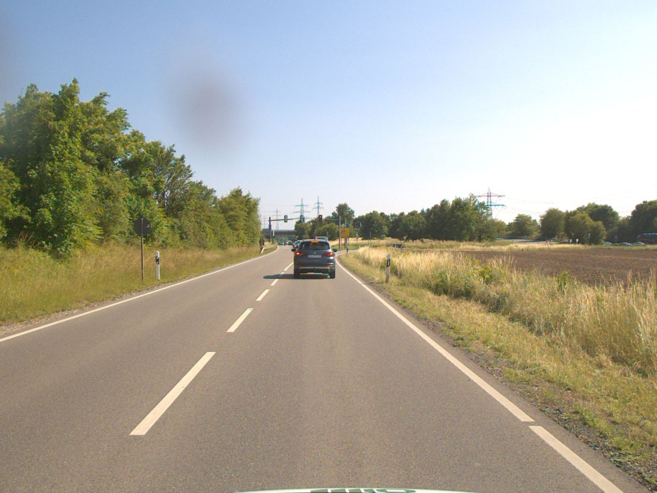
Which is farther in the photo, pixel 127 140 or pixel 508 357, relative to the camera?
pixel 127 140

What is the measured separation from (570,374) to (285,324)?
19.0 feet

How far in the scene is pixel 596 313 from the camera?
11.3m

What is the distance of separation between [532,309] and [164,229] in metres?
28.6

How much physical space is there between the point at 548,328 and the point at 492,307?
3736 millimetres

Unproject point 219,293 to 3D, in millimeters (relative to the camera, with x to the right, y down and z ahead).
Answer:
(-3176, 1295, 19300)

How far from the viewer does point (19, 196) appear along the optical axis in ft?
77.7

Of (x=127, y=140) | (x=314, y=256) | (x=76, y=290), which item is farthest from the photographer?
(x=127, y=140)

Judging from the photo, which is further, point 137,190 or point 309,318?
point 137,190

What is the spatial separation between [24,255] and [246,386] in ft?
56.5

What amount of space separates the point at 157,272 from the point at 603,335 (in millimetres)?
18180

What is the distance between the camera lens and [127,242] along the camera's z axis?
121 feet

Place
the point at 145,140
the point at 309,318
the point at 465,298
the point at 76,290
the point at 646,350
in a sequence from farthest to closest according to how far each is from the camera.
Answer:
the point at 145,140
the point at 465,298
the point at 76,290
the point at 309,318
the point at 646,350

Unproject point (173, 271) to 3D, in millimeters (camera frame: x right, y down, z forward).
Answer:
(-6299, 959, 26987)

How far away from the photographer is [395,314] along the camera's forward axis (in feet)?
46.4

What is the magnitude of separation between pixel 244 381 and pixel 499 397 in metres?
2.72

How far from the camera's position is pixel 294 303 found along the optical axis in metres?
16.4

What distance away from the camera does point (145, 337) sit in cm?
1038

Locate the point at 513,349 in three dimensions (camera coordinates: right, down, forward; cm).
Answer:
(262, 139, 939)

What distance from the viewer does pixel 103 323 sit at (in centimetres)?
1195

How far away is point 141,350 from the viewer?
9.21m

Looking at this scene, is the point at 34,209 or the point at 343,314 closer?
the point at 343,314

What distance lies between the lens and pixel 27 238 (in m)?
23.4
